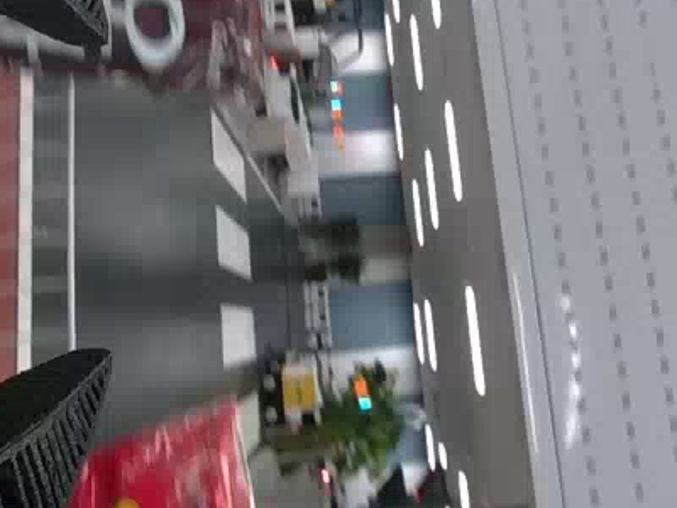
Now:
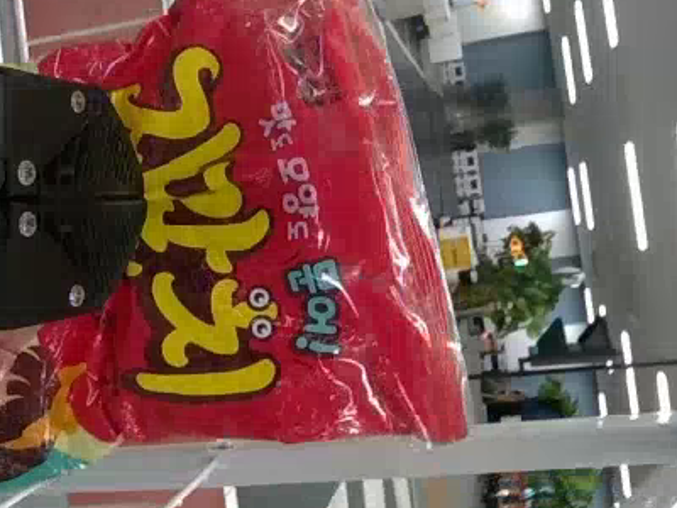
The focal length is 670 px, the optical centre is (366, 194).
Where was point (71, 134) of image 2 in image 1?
moved
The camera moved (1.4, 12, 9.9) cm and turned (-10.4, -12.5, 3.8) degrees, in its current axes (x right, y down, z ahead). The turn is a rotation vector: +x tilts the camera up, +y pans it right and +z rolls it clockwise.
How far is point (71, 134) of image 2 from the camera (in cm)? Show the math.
Match in image 1: it moved, so can't triangulate
Depth by eye ≈ 13.4 cm
